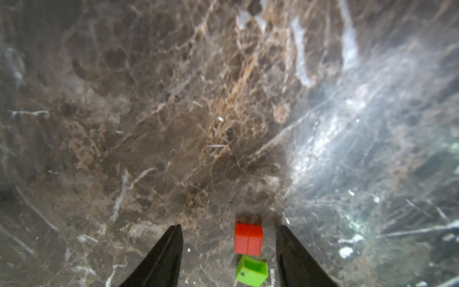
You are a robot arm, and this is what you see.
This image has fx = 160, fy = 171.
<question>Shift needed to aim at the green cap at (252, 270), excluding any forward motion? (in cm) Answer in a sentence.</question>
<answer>Move the gripper 1.6 cm right and 3.1 cm down.</answer>
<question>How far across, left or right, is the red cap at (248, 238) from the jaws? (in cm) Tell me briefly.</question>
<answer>1.2 cm right or so.</answer>
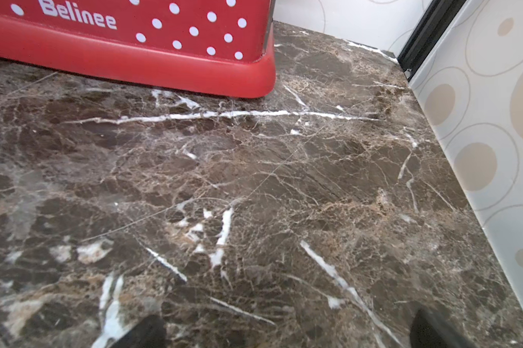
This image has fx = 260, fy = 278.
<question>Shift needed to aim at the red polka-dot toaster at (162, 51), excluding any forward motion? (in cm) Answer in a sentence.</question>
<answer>Move the gripper 9.7 cm left and 8.2 cm up.</answer>
